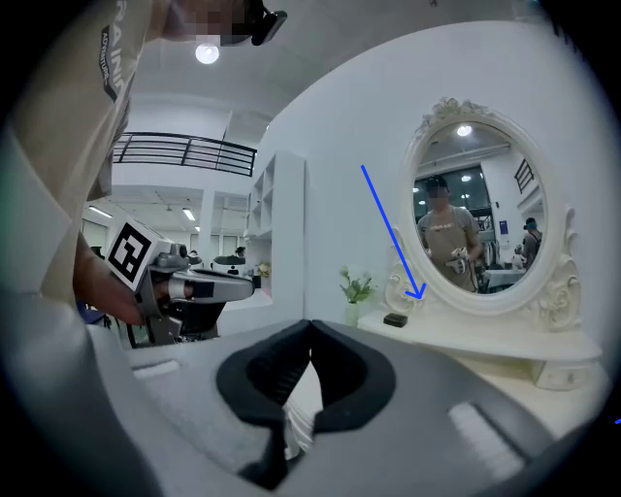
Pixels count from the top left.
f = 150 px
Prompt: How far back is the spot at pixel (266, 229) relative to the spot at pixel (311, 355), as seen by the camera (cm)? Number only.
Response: 97.2

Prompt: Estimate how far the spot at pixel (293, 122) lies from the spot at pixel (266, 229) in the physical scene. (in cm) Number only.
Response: 140.6

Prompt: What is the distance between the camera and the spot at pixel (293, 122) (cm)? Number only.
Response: 142.7

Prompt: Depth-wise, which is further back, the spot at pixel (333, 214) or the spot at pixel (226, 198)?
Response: spot at pixel (226, 198)

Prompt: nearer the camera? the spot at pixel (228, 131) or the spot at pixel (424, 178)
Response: spot at pixel (424, 178)

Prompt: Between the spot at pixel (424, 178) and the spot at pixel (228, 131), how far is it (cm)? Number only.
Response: 467.2

